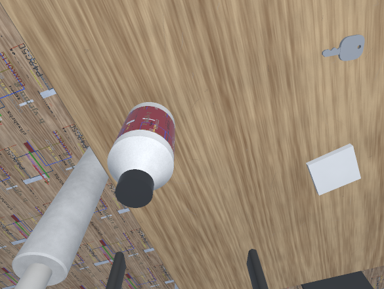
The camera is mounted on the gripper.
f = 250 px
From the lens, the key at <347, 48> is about 28 cm away.
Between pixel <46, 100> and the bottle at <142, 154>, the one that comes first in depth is the bottle at <142, 154>.
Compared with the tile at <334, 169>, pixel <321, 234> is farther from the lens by 7 cm.
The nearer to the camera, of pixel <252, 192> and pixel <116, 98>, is pixel <116, 98>.
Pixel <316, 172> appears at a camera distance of 35 cm.
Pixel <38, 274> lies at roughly 39 cm from the camera.
